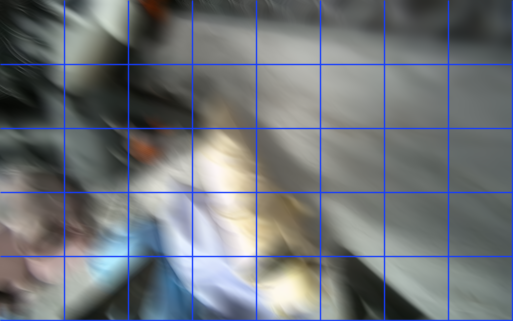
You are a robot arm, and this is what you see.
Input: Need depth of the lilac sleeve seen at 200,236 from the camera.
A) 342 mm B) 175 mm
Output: B
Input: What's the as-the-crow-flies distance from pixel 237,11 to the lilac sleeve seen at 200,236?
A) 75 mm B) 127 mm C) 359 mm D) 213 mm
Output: C
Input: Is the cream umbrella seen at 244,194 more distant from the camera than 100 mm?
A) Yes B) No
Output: A
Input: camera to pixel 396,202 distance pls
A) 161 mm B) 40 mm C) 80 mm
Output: A
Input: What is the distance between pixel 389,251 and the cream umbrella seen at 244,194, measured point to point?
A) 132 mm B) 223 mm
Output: A
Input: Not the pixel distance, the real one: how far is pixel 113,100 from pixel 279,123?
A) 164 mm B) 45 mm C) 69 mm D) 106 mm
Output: A
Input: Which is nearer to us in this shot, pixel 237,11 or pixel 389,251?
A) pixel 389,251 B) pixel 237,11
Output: A
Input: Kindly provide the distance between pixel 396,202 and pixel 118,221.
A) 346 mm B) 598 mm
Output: A
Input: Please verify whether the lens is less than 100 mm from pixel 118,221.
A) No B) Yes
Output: A
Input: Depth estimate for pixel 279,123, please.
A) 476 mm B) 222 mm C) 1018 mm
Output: B
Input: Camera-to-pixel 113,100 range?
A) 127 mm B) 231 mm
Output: A
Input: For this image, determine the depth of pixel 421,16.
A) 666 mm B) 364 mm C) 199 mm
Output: C
